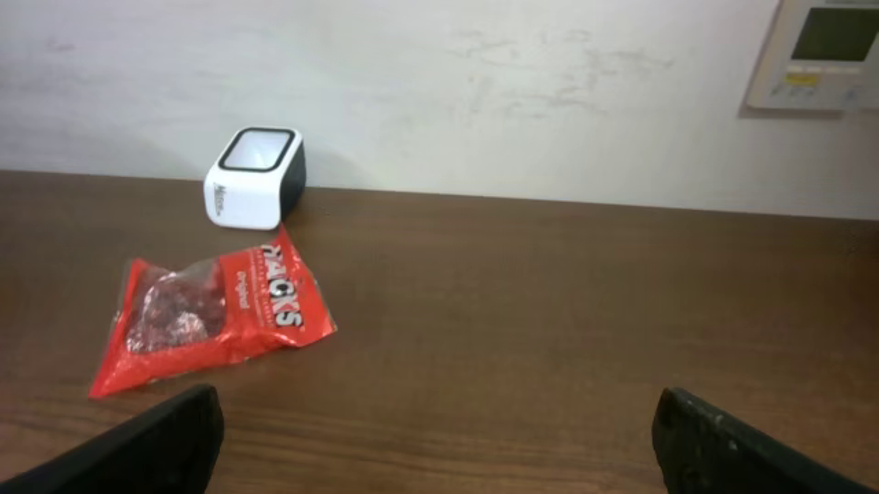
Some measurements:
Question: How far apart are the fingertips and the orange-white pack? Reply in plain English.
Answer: It measures 293 millimetres.

